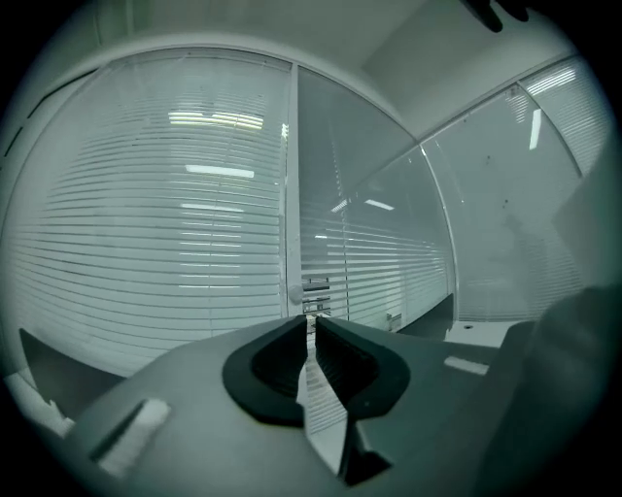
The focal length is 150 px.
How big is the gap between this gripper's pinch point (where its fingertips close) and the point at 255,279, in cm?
21.8

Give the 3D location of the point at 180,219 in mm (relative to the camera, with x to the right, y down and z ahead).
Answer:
(-263, -53, 237)

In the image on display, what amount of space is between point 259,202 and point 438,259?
101.0 centimetres

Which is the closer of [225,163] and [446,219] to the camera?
[225,163]

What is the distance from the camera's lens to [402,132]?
915 millimetres

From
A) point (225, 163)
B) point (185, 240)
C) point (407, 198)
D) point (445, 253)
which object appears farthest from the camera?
point (445, 253)

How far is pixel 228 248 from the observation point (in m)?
0.276

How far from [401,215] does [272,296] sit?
626 millimetres

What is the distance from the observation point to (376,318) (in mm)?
421

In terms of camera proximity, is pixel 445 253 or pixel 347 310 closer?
pixel 347 310

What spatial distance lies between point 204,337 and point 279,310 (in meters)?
0.162

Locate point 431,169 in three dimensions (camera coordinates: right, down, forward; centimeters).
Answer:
(103.8, -66.3, 97.2)

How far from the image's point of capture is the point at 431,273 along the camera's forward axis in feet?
2.145

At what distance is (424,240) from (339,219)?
56.7 centimetres

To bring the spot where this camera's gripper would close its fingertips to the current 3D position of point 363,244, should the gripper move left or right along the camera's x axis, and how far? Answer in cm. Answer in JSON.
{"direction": "right", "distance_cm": 16.4}

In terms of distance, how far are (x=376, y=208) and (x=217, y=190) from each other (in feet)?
1.692

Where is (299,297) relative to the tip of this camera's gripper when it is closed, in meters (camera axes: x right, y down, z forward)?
(-0.032, 0.063, 0.210)

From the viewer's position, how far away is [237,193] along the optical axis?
0.302 metres

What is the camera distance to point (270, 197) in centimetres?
33.7

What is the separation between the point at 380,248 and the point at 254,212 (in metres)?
0.422

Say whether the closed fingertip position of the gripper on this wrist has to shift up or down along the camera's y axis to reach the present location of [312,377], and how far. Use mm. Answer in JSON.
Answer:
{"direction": "down", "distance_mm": 275}

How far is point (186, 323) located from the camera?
0.210 metres

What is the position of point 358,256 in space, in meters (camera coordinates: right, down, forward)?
(0.146, 0.033, 0.437)

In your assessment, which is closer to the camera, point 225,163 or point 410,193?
point 225,163

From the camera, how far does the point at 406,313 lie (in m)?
0.498

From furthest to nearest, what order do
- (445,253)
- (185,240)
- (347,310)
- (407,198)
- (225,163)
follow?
(445,253) → (407,198) → (347,310) → (225,163) → (185,240)

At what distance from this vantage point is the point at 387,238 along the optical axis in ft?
1.701
